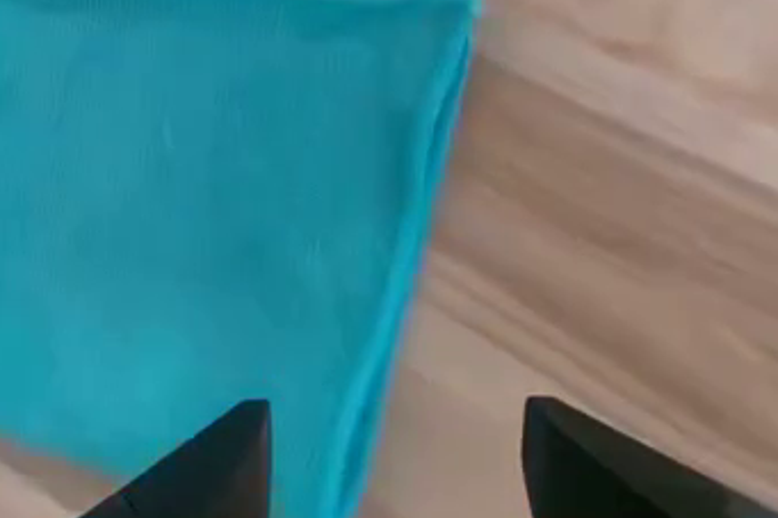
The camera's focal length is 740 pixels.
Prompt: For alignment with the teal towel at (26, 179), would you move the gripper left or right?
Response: left

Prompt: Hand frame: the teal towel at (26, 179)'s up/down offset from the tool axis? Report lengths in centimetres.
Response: up 1.3 cm

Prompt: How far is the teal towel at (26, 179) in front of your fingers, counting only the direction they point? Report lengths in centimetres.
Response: 12.3 cm

